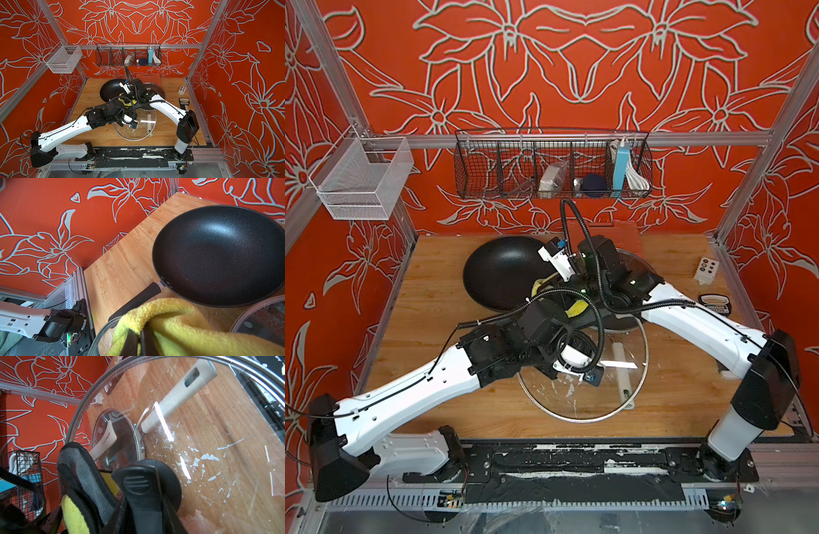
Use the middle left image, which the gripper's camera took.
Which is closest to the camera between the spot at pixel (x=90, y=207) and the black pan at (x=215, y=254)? the black pan at (x=215, y=254)
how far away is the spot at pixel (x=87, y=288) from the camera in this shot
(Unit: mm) 515 millimeters
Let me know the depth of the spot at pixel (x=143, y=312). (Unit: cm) 8 centimeters
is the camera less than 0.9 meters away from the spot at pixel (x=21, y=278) yes
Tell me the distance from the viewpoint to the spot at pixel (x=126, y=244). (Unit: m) 0.55 meters
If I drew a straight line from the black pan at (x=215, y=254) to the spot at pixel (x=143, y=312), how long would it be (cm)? 37 centimeters
